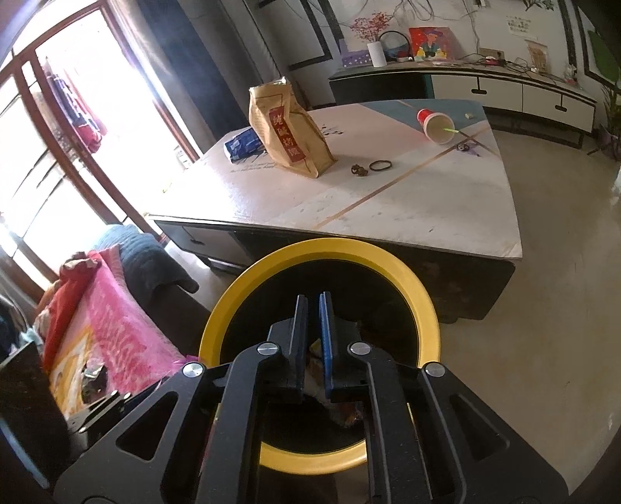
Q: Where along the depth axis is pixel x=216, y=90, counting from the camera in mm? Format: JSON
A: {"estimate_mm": 1488}
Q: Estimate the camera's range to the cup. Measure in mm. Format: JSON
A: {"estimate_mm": 453}
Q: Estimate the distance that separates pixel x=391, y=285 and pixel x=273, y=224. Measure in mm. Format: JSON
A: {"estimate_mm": 321}
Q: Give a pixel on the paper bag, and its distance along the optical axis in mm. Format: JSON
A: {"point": [289, 128], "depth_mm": 472}
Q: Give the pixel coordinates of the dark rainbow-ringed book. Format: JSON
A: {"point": null}
